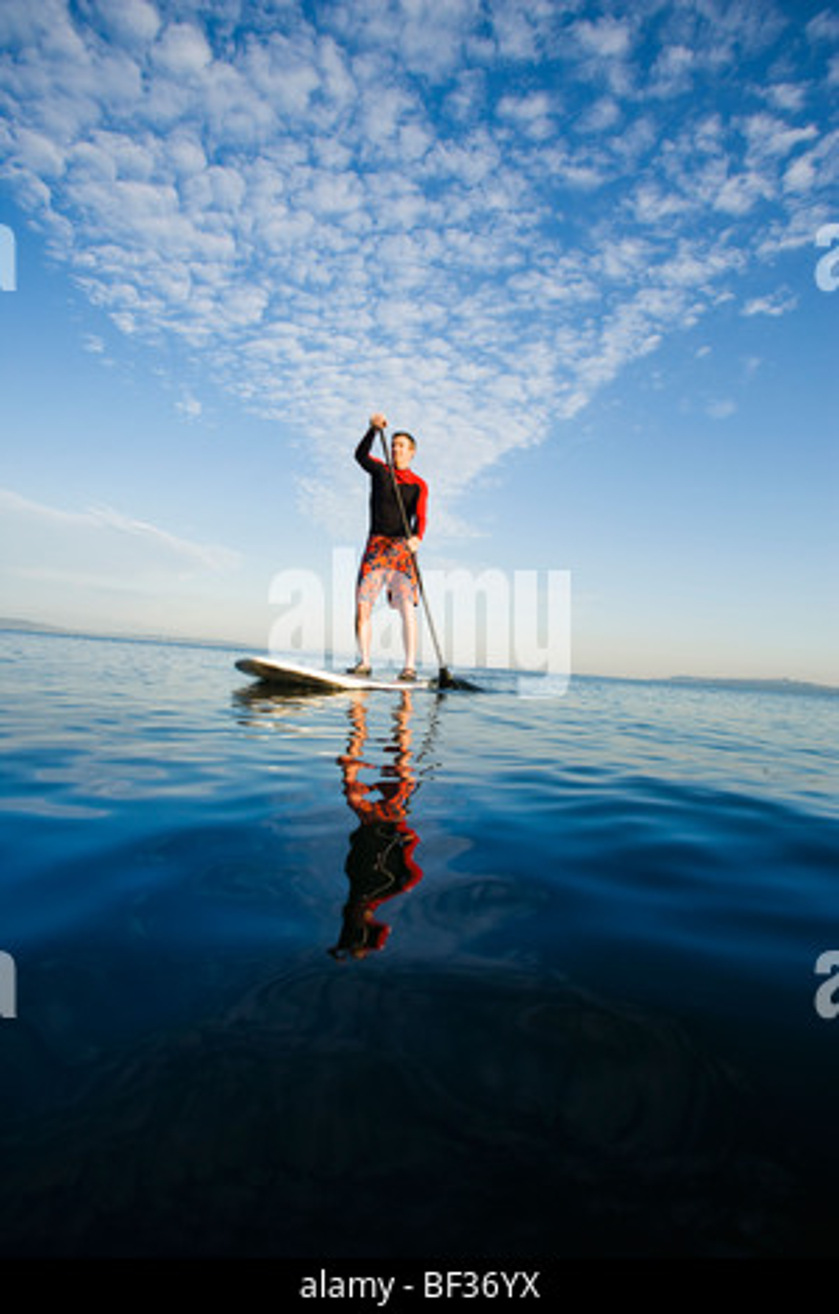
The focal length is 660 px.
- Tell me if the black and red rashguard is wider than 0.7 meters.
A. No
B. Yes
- A.
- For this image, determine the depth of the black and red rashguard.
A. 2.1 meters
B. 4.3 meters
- B.
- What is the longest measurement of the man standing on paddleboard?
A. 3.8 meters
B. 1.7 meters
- B.
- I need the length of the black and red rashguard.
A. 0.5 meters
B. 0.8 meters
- B.
